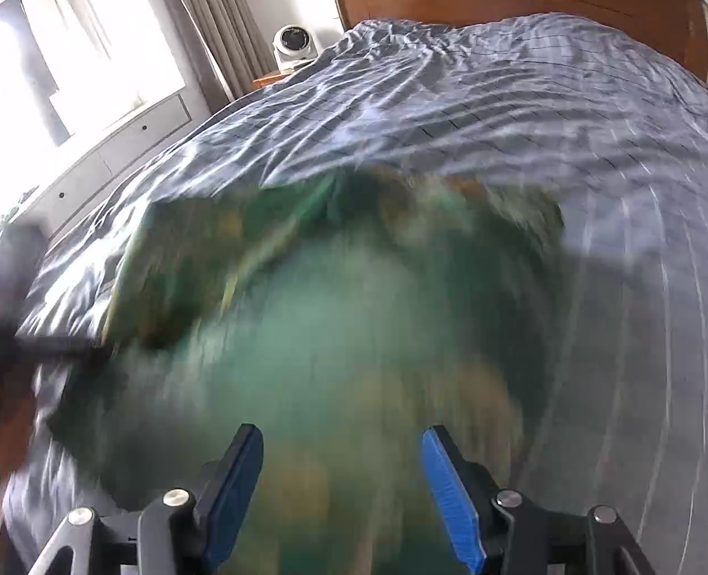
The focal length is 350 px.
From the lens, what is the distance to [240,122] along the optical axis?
697mm

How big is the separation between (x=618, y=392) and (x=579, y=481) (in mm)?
69

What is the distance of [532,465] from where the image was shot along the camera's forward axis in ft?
0.490

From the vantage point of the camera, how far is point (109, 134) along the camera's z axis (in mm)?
1384

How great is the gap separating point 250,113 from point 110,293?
556mm

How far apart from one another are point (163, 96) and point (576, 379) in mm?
2259

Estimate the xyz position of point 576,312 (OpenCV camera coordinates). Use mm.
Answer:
(165, 12, 220)

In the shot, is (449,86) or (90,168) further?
(90,168)

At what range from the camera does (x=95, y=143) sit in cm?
134.8

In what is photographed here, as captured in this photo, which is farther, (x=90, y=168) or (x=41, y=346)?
(x=90, y=168)

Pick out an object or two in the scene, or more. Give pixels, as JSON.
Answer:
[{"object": "garment", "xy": [345, 332]}]

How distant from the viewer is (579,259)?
0.257 m

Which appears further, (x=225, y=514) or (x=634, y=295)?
(x=634, y=295)

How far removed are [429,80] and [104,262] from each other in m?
0.808

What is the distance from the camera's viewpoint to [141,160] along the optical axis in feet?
5.168

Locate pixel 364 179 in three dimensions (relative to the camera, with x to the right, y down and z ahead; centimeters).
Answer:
(0.8, -7.4, 22.8)

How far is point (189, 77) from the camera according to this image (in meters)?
1.624

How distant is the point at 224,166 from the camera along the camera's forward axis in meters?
0.549
